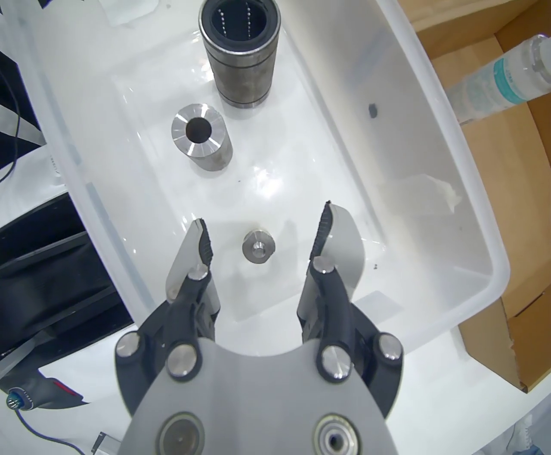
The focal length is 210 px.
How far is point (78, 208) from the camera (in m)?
0.094
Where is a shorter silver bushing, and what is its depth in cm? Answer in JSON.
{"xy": [199, 142], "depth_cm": 14.5}
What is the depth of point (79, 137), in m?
0.185
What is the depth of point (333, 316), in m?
0.069
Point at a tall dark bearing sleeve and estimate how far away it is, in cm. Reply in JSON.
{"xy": [241, 52], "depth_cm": 12.2}
